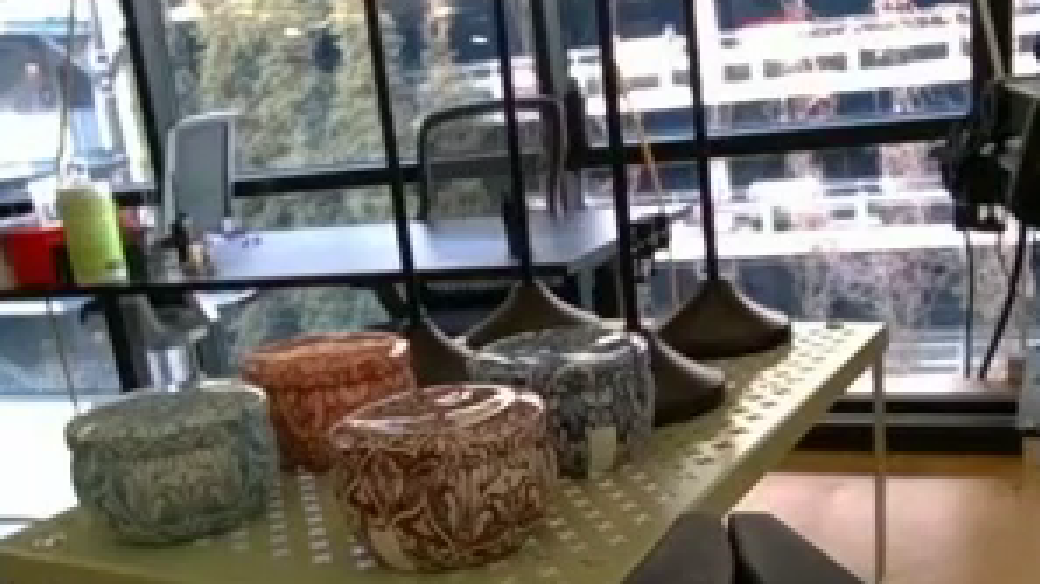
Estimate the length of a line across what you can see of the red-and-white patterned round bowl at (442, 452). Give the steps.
Real size ≈ 5.8 cm
Edge pixels: (342, 498), (555, 456)
Size in pixels = √((555 − 342)² + (498 − 456)²) = 217 px
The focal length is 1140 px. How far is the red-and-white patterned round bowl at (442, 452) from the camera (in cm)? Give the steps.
Distance = focal length × real size ÷ size in pixels = 1140 × 5.8 ÷ 217 = 30.5 cm
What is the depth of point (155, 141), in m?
3.72
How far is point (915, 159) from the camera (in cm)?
307.6
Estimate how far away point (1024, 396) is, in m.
0.75
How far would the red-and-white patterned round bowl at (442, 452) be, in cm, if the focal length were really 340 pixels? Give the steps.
Distance = focal length × real size ÷ size in pixels = 340 × 5.8 ÷ 217 = 9.1 cm
